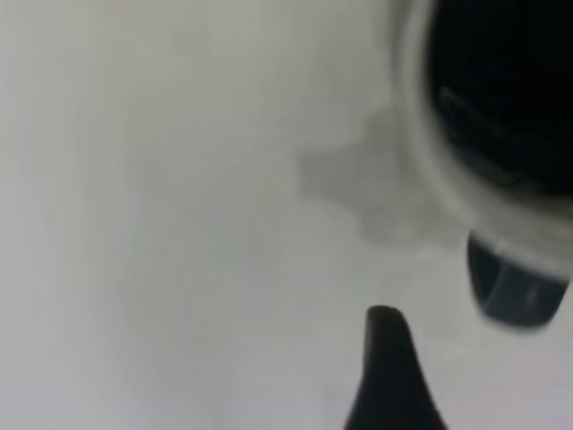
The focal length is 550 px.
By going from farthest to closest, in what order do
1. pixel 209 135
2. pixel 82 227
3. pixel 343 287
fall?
1. pixel 82 227
2. pixel 343 287
3. pixel 209 135

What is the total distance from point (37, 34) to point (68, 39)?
0.57 inches

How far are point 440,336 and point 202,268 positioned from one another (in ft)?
0.378

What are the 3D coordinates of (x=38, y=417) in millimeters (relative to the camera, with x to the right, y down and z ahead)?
(-165, 127, 360)

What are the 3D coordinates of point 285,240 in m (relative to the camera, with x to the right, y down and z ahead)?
(-0.003, 0.009, 0.245)

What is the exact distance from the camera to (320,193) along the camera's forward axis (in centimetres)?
22.9

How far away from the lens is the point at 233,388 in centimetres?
30.1

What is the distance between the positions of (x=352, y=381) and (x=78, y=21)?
0.205 m

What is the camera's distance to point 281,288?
259 millimetres

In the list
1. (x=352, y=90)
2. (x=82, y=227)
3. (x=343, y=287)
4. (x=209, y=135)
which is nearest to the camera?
(x=352, y=90)

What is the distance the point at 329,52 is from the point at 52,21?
0.114m

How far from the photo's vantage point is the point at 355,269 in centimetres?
24.3

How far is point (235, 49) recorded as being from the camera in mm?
208

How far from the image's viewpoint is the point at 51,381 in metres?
0.338

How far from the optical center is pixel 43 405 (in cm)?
35.2

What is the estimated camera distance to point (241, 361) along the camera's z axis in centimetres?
29.0

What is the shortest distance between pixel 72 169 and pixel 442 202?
0.545ft

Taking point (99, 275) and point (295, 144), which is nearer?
point (295, 144)

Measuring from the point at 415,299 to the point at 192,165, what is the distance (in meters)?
0.114

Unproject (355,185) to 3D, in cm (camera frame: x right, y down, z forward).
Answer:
(2.6, -1.5, 22.3)

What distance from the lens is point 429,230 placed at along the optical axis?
224 mm

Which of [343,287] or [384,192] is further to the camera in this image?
[343,287]

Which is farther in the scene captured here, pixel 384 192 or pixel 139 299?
pixel 139 299
